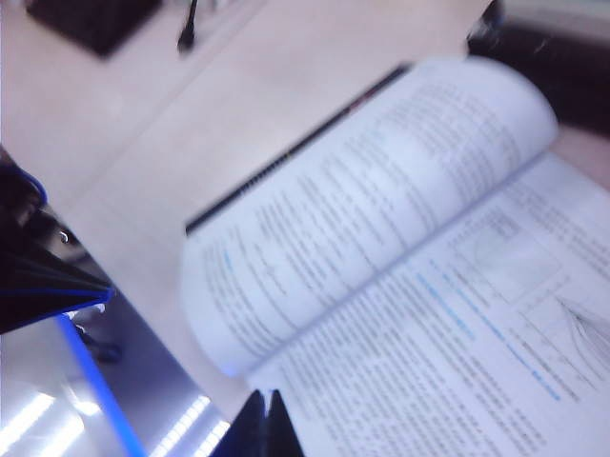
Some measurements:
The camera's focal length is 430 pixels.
Question: By how much should the gripper move forward to bring its tips level with the open pages at [401, 287]? No need to be exact.
Answer: 164 mm

Question: How far left/right must the TCP travel to sit in line with the open pages at [401, 287]? No need to be exact.
Answer: right by 66 mm

